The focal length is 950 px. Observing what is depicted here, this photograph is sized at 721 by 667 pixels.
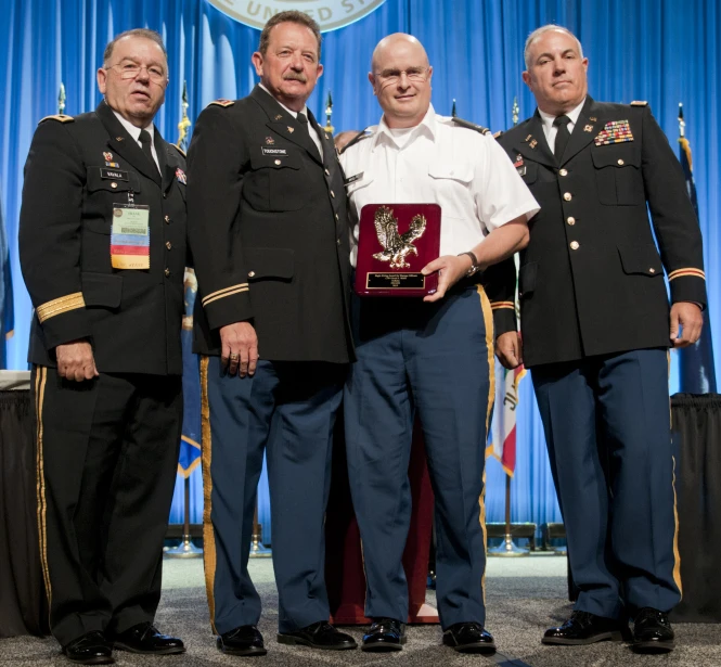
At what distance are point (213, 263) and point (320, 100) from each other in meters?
3.36

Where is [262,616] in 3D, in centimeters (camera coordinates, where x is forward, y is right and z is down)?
(301, -31, 90)

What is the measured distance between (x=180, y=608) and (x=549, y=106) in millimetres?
2011

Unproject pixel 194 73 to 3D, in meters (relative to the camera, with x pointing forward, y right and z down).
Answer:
(5.39, -0.94, -1.48)

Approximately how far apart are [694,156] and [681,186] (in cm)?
331

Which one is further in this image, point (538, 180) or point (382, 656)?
point (538, 180)

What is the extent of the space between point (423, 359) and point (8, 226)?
3.48 meters

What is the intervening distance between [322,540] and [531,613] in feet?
2.91

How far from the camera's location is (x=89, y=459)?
2.41 m

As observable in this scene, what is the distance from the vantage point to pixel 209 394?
8.14ft

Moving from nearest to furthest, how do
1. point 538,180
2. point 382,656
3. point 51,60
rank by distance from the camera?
1. point 382,656
2. point 538,180
3. point 51,60

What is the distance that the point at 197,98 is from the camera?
17.6 feet

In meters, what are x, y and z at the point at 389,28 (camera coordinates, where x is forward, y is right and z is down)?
(5.62, 0.17, -1.80)

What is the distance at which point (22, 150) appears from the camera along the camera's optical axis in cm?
526

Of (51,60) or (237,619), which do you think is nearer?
(237,619)

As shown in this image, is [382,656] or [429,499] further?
[429,499]

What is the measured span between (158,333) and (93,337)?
0.55 ft

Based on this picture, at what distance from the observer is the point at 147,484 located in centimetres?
255

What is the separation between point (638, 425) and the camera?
2.52 m

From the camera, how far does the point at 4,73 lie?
526 centimetres

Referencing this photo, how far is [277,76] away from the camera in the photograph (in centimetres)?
259

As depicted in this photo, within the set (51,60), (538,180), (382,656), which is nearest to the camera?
(382,656)

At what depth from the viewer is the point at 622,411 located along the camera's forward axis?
254 centimetres
